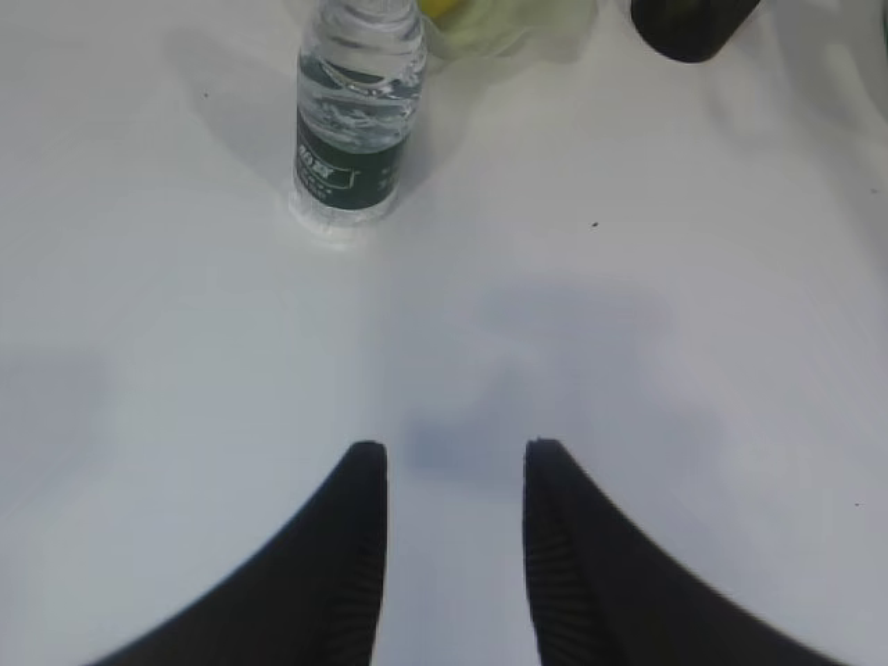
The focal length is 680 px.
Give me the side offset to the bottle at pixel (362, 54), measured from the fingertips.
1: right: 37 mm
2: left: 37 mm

2

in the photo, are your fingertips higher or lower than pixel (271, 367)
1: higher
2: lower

2

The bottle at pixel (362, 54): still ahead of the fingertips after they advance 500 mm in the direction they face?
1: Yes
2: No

2

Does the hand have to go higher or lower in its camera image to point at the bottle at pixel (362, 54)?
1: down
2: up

2

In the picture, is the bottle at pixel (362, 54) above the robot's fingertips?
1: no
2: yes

2

